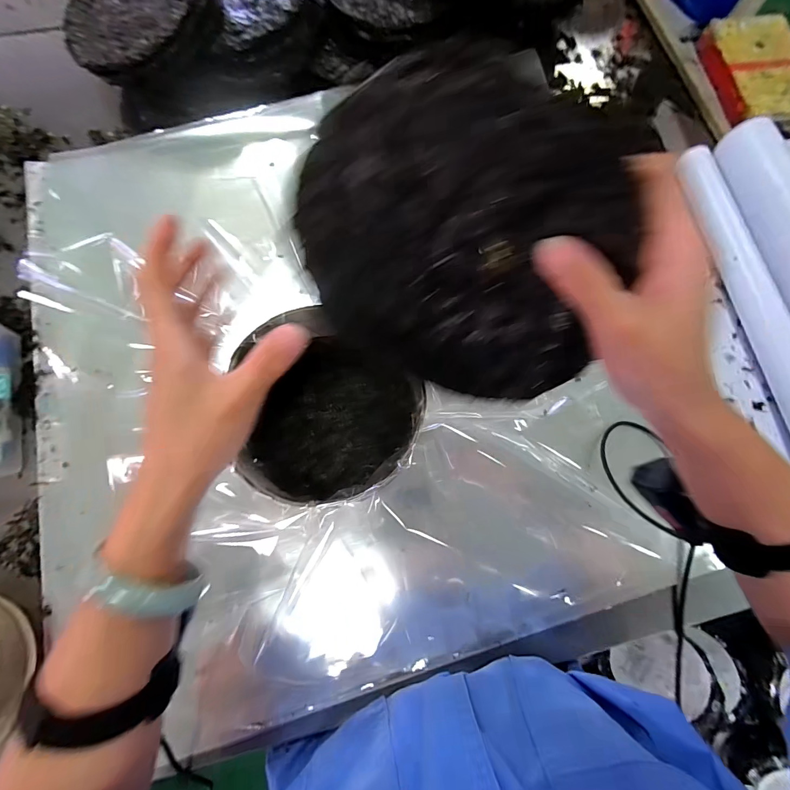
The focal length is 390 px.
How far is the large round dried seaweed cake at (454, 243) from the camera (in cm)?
22.9
